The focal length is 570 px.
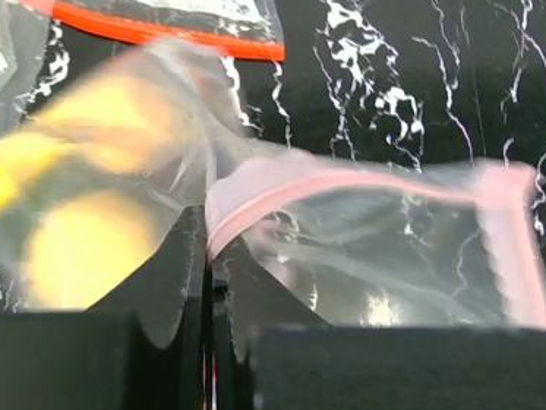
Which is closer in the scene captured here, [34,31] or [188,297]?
[188,297]

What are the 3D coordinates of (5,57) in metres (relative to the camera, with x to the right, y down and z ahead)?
(-0.228, -0.125, 0.457)

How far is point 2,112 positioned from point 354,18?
310 mm

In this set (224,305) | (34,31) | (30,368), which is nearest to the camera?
(30,368)

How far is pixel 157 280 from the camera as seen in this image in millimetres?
98

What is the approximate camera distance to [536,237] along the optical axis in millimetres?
445

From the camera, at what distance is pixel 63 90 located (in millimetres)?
473

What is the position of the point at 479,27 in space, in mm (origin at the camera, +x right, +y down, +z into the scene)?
(166, -144, 467)

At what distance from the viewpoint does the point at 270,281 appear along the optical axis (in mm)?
103

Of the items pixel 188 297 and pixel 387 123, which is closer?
pixel 188 297

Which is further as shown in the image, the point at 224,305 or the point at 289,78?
the point at 289,78

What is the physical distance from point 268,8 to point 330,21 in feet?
0.173

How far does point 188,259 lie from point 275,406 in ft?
0.243

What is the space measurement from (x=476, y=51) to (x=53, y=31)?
360mm

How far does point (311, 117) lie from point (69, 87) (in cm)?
20.9

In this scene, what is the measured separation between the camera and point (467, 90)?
46.1 centimetres

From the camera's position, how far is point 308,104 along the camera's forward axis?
46.4cm

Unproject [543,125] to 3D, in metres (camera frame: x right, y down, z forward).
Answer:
(0.208, -0.062, 0.456)

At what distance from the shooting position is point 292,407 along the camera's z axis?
3.5 centimetres

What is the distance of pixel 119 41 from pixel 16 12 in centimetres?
9.0

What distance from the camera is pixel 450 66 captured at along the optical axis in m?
0.464

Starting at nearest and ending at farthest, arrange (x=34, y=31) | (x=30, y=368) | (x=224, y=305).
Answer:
(x=30, y=368)
(x=224, y=305)
(x=34, y=31)

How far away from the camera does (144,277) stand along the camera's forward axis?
99 mm
